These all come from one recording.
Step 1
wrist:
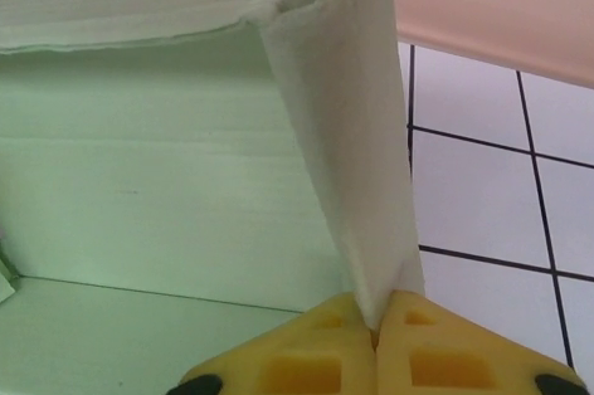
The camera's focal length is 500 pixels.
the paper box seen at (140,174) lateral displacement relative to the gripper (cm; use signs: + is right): -6.9
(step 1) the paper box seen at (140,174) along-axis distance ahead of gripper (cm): 5.9
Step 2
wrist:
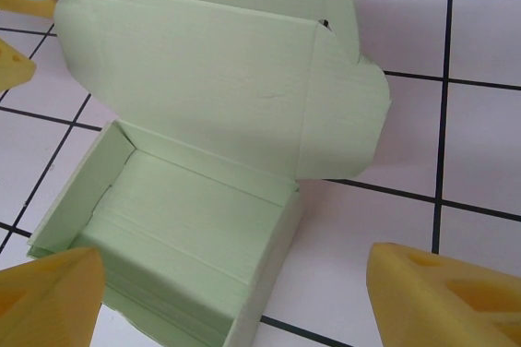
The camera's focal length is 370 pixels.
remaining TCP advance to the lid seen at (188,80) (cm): 13.6
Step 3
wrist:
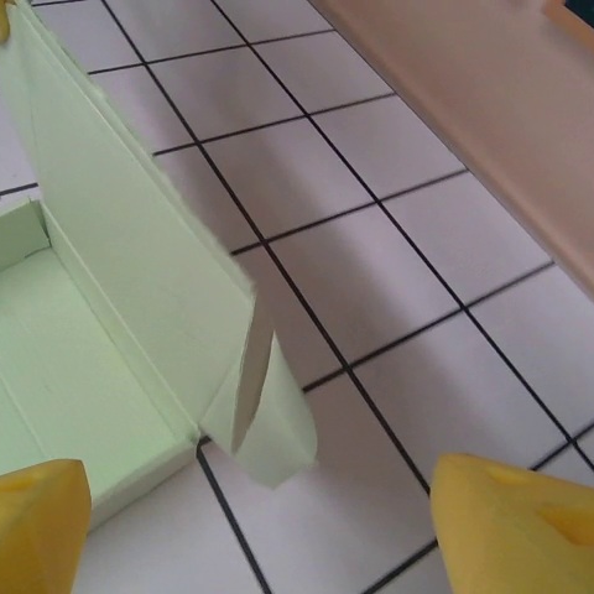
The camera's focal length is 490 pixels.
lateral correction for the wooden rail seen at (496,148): right
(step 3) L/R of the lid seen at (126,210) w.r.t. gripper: left
